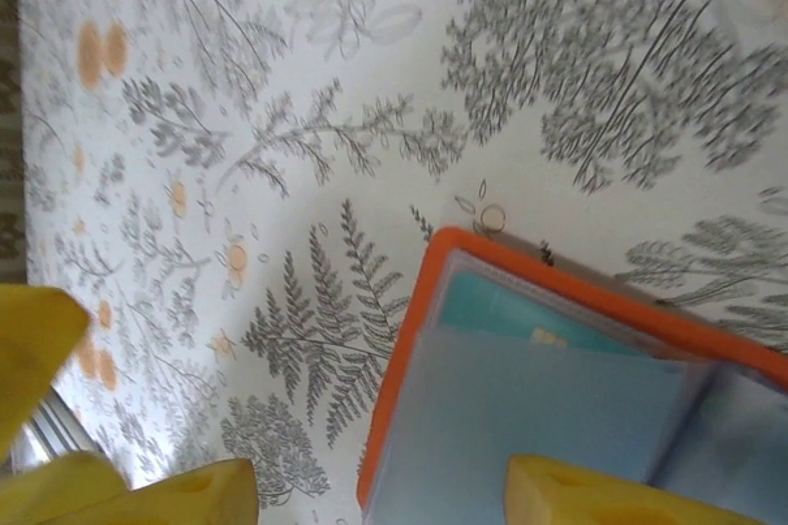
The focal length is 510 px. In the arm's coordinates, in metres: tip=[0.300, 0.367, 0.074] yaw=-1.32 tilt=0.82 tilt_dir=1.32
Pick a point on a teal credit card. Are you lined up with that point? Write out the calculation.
Teal credit card: at (479, 304)
Spot straight below the gripper: (511, 415)
Error right in the image ~ -0.012 m
Error up in the image ~ 0.028 m
Image right, in the arm's axes = (cos(yaw), sin(yaw)) = (cos(-1.32), sin(-1.32)) = (0.248, -0.969)
Image up, in the arm's axes = (-sin(yaw), cos(yaw)) = (0.969, 0.248)
Move = error right * image right + error up * image up = -0.012 * (0.248, -0.969) + 0.028 * (0.969, 0.248) = (0.024, 0.019) m
Target = tip + move = (0.300, 0.367) + (0.024, 0.019) = (0.324, 0.386) m
Length of the move = sqrt(0.024**2 + 0.019**2) = 0.031 m
Lined up (within 0.02 m)? 0.031 >= 0.02, so no
